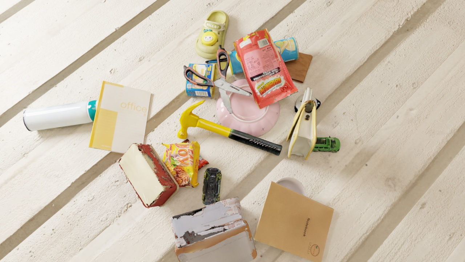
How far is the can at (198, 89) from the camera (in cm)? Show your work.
Opposite edges: (200, 63), (200, 96)
Actual span: about 9.9 cm
Span in pixels = 96 - 63 = 33 px
Focal length: about 330 px
Distance = focal length * actual span / span in pixels = 330 * 9.9 / 33 = 99.0 cm
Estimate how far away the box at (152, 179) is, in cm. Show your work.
Opposite edges: (129, 147), (165, 202)
Actual span: about 17.4 cm
Span in pixels = sqrt((165 - 129)^2 + (202 - 147)^2) = 66 px
Distance = focal length * actual span / span in pixels = 330 * 17.4 / 66 = 87.0 cm
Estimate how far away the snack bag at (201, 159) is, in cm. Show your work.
Opposite edges: (186, 139), (203, 166)
Actual span: about 9.3 cm
Span in pixels = sqrt((203 - 186)^2 + (166 - 139)^2) = 32 px
Distance = focal length * actual span / span in pixels = 330 * 9.3 / 32 = 95.9 cm
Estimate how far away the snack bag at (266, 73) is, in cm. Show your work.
Opposite edges: (247, 34), (279, 100)
Actual span: about 20.9 cm
Span in pixels = sqrt((279 - 247)^2 + (100 - 34)^2) = 73 px
Distance = focal length * actual span / span in pixels = 330 * 20.9 / 73 = 94.5 cm
